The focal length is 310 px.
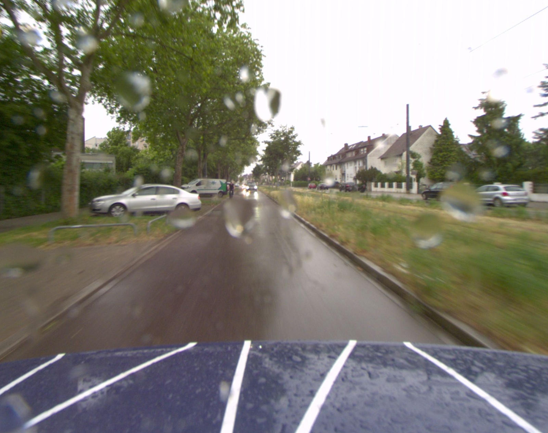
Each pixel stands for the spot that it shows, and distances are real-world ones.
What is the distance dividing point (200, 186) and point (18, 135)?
65.7ft

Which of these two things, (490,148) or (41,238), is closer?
(41,238)

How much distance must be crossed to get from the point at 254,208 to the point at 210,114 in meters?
10.4

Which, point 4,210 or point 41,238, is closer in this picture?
point 41,238

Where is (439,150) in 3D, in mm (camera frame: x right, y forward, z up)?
(25709, 50565, 10526)

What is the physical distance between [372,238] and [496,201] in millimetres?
18096

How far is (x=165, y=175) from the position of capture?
30758mm

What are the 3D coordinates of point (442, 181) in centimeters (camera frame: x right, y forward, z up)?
(2640, 5154, 571)

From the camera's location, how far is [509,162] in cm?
2731

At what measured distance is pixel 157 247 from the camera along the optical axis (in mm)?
7980

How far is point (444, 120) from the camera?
167 ft

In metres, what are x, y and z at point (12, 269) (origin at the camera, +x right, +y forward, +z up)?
(-5.01, 5.64, -1.01)

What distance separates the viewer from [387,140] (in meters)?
66.4

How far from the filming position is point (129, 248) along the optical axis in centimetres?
767

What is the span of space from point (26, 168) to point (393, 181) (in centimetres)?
4420

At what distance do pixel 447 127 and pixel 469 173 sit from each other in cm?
2362

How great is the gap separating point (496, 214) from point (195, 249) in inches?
524

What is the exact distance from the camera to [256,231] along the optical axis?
10581 mm

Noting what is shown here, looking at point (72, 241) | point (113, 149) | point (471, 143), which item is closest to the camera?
point (72, 241)

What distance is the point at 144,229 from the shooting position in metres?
9.91

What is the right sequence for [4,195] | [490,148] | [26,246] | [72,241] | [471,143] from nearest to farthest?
1. [26,246]
2. [72,241]
3. [4,195]
4. [490,148]
5. [471,143]

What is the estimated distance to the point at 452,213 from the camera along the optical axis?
16.8 meters

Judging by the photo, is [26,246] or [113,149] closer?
[26,246]
